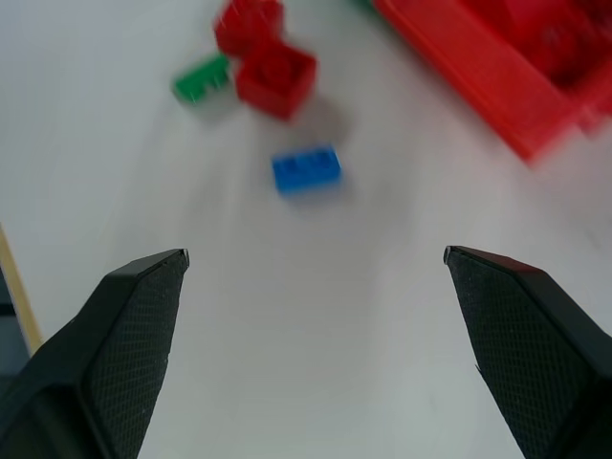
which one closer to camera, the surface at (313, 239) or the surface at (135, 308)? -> The surface at (135, 308).
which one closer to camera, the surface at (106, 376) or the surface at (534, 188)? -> The surface at (106, 376).
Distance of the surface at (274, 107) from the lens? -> 20.1 cm.
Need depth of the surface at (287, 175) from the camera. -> 18.3 cm.
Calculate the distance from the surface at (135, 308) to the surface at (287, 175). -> 12.2 cm.
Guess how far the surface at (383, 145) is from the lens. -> 20.4 cm.
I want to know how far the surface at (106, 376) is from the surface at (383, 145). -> 17.7 cm.
